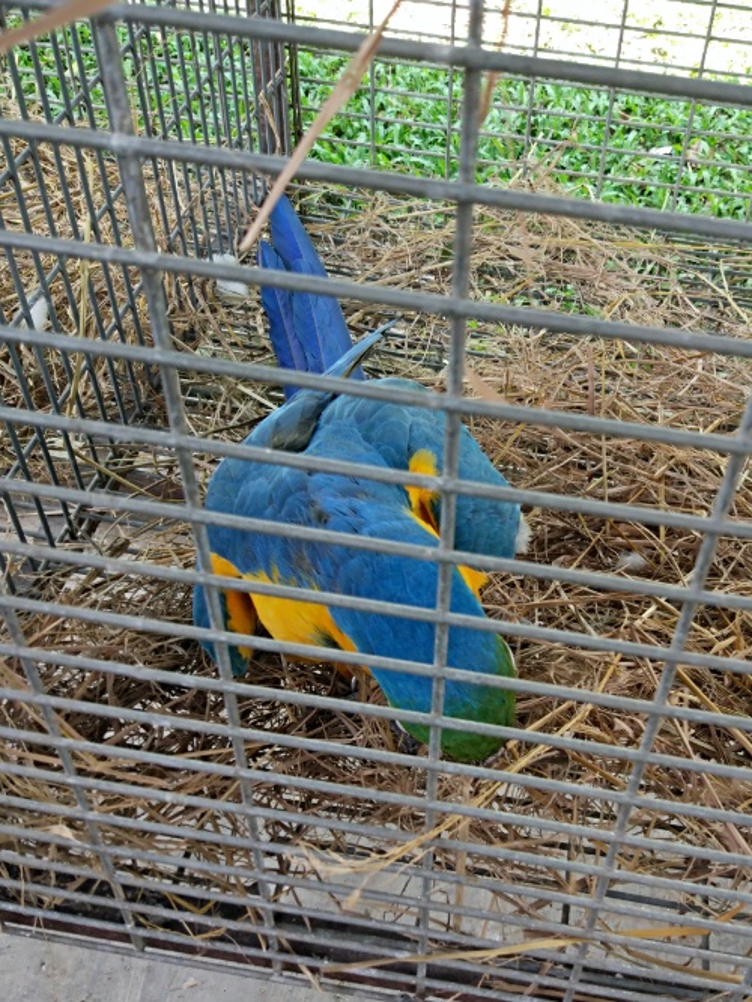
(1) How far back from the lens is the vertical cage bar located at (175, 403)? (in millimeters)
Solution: 973mm
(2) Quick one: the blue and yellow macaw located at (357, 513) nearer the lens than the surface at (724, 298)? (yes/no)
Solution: yes
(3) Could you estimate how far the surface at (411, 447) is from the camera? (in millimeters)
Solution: 1461mm
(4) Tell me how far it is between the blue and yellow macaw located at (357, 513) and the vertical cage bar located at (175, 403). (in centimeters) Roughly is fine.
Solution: 36cm
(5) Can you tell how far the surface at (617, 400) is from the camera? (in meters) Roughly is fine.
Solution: 1.69m
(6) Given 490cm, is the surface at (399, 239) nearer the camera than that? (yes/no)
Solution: yes
